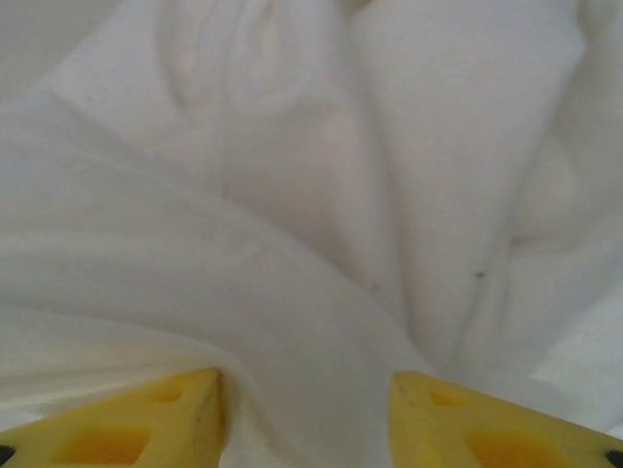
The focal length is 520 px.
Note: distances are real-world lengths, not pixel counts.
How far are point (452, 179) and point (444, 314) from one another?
0.037 m

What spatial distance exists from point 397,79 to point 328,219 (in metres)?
0.040

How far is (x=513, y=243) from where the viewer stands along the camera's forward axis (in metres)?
0.148

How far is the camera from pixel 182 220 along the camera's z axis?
16.9 centimetres

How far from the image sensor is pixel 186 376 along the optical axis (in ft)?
0.287

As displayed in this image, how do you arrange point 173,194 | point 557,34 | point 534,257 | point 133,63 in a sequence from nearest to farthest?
point 557,34
point 534,257
point 173,194
point 133,63

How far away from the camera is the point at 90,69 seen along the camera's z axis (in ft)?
0.672

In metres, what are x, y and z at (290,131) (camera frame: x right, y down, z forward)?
(-0.006, -0.027, 0.135)

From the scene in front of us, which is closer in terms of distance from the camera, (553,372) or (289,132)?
(289,132)

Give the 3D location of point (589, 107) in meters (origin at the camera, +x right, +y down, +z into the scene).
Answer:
(0.073, -0.033, 0.135)

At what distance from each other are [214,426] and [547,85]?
0.108m

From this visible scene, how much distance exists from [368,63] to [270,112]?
0.092 feet

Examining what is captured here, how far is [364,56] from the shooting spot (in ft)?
0.428

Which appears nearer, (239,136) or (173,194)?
(239,136)

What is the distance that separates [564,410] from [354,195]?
0.095 metres

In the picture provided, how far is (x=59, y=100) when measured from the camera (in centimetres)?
21.1

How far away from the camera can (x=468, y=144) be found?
0.428 ft

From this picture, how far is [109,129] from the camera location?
201mm

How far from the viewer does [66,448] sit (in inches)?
2.64

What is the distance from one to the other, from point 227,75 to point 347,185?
0.046 metres

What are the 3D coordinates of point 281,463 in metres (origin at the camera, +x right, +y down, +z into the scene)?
(-0.007, 0.053, 0.122)

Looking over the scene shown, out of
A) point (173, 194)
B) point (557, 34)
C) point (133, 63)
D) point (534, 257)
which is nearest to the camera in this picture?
point (557, 34)
